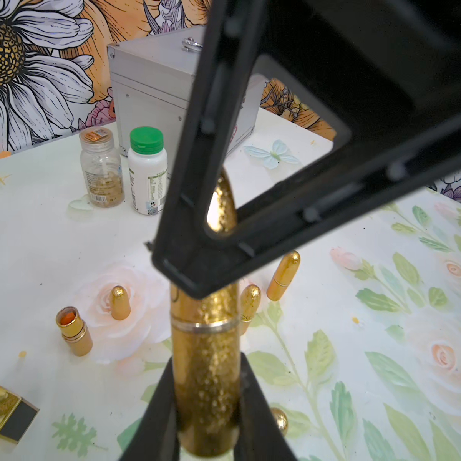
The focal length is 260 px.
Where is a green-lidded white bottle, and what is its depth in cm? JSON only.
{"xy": [147, 171], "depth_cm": 32.7}
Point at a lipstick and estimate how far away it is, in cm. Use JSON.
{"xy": [206, 359], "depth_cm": 6.6}
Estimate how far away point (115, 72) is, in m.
0.375
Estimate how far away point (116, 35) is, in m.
0.498
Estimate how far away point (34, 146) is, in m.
0.496
